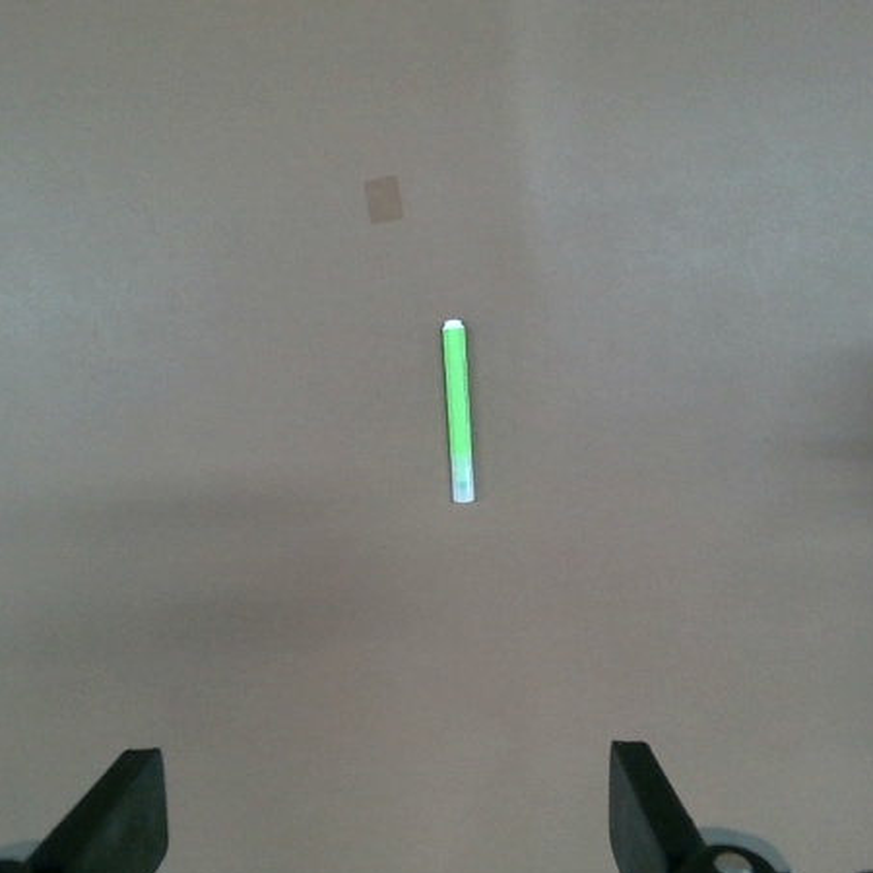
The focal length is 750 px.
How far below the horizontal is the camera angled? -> about 83°
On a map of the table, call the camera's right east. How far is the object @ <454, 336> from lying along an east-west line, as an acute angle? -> about 86°
